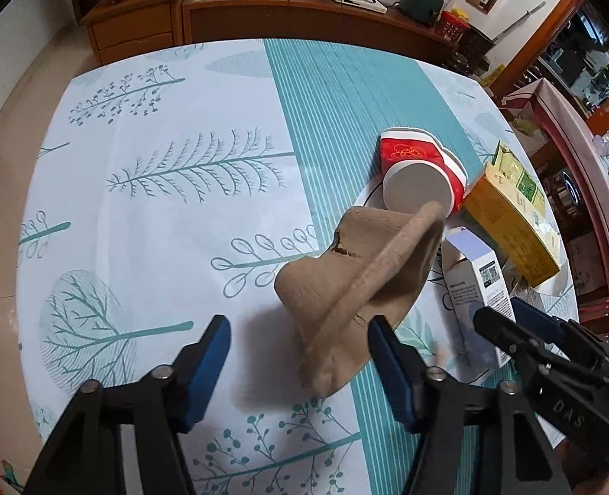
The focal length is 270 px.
Depth check: which is nearer the camera, the spot at pixel [331, 163] or the spot at pixel [241, 34]? Tell me briefly. -> It looks like the spot at pixel [331, 163] is nearer.
Of the spot at pixel [289, 455] and the spot at pixel [344, 84], which has the smaller depth? Tell me briefly. -> The nearer one is the spot at pixel [289, 455].
the camera and the spot at pixel [171, 385] less than 6 inches apart? Answer yes or no. -> Yes
need distance the spot at pixel [241, 34] to the spot at pixel [344, 84]
Answer in inches. Tell me briefly. -> That's roughly 50.5 inches.
Which has more distance from the camera: the spot at pixel [104, 318] or the spot at pixel [460, 347]? Tell me briefly. -> The spot at pixel [460, 347] sits farther back.
Estimate, in the real 3D scene, the distance from the spot at pixel [460, 347] to the spot at pixel [331, 163]. Answer in inches. Tell me briefly. -> ~7.0 inches
